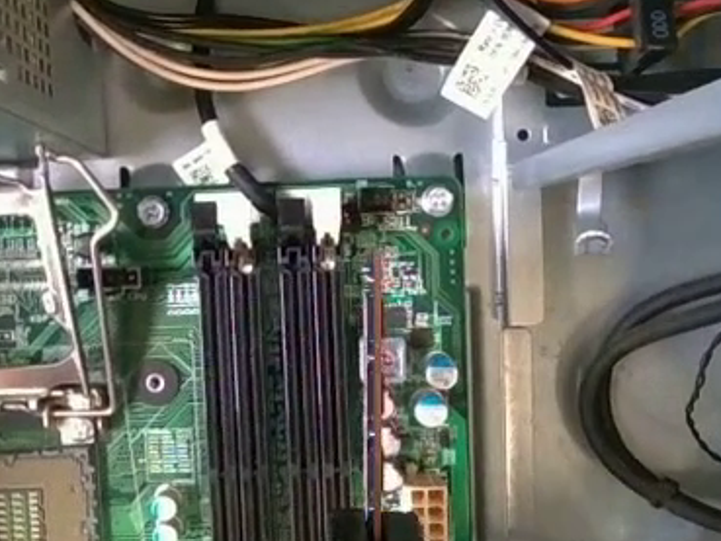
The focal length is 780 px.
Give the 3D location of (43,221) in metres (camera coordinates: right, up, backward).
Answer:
(-0.070, 0.011, -0.168)

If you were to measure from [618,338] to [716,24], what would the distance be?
0.086 meters

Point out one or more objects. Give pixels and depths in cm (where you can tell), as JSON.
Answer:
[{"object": "ram", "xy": [374, 375]}, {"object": "open CPU socket", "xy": [10, 407], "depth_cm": 18.7}]

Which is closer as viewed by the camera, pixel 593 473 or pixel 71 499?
pixel 71 499

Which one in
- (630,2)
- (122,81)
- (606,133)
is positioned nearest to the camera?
(606,133)

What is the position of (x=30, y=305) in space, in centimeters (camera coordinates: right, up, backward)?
(-8.4, -0.9, -19.3)

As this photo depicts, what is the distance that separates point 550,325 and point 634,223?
36 mm

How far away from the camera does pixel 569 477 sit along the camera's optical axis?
0.719 feet

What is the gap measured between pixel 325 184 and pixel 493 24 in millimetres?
56

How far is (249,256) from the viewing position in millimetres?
187

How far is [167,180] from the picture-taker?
7.98 inches

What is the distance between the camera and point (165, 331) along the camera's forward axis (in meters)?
0.195

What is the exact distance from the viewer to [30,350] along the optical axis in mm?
193

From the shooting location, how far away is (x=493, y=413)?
0.213 m

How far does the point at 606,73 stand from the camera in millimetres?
184

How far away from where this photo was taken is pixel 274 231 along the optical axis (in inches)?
7.30

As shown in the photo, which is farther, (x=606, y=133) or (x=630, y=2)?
(x=630, y=2)

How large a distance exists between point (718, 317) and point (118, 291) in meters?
0.154
